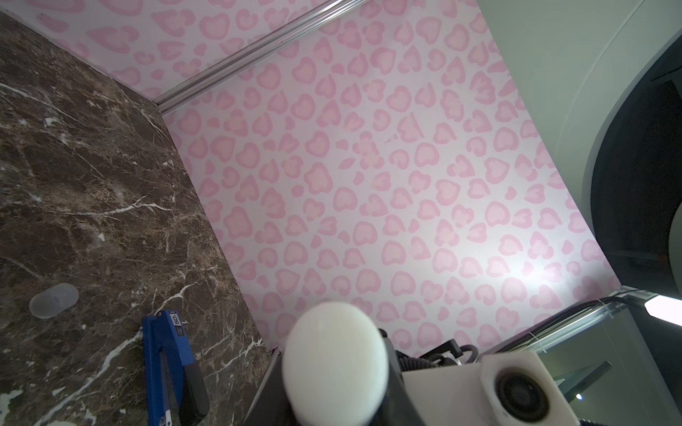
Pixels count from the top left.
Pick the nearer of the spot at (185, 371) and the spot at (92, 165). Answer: Of the spot at (92, 165) and the spot at (185, 371), the one nearer the lens is the spot at (185, 371).
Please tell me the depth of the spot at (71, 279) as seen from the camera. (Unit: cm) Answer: The spot at (71, 279) appears at a camera distance of 28.0 cm.
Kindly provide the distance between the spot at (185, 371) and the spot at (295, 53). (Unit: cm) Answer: A string stretched from the spot at (185, 371) to the spot at (295, 53) would measure 73.9 cm.
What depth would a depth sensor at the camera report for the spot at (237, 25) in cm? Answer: The z-distance from the camera to the spot at (237, 25) is 59.2 cm.
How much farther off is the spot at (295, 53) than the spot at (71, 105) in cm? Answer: The depth of the spot at (295, 53) exceeds that of the spot at (71, 105) by 30.8 cm.
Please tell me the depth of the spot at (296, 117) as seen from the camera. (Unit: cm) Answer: Along the camera's viewing axis, the spot at (296, 117) is 69.4 cm out.
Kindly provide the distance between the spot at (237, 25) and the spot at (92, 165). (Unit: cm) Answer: The spot at (92, 165) lies at a distance from the spot at (237, 25) of about 44.8 cm.
